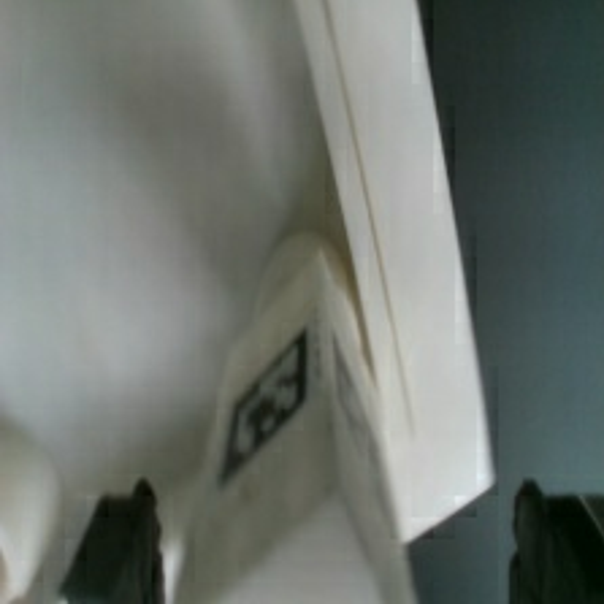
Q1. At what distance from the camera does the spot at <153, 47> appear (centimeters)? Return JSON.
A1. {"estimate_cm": 13.1}

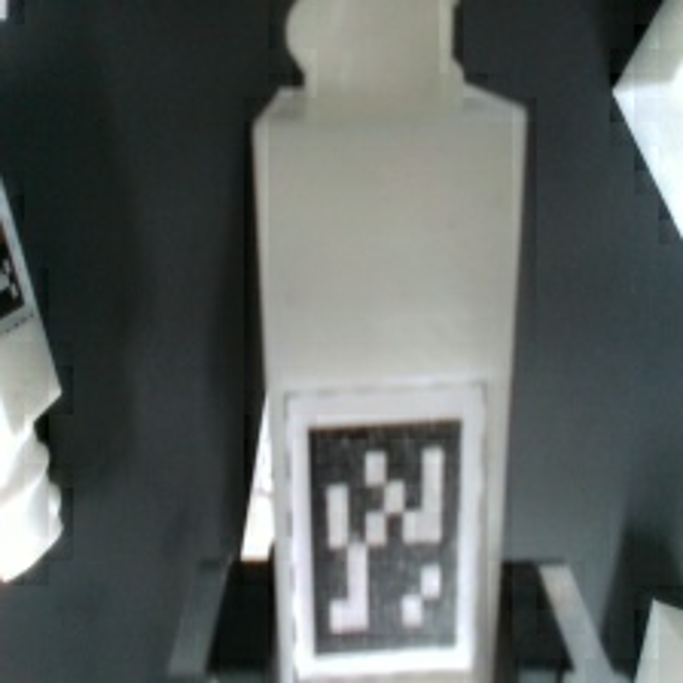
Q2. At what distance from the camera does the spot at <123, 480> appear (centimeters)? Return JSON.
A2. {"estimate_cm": 18.7}

